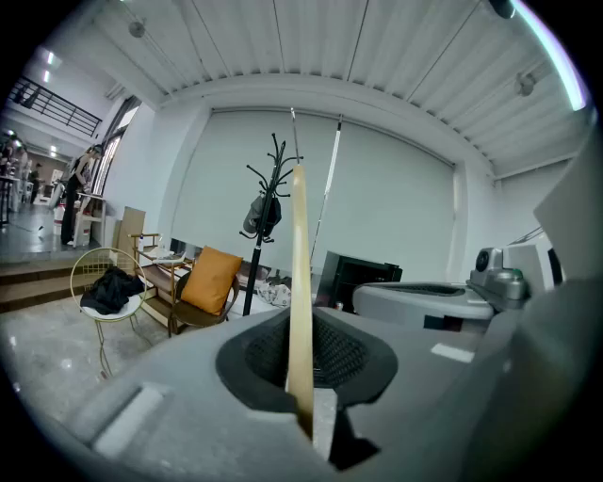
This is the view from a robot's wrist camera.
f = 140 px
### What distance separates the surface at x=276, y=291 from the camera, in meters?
Approximately 1.34 m

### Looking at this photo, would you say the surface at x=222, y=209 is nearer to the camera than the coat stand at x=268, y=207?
Nope

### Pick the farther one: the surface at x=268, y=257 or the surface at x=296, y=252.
The surface at x=268, y=257

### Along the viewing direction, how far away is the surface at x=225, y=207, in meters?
Approximately 1.38 m

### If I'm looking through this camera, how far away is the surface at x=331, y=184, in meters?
Approximately 1.36 m

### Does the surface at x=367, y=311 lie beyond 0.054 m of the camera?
Yep

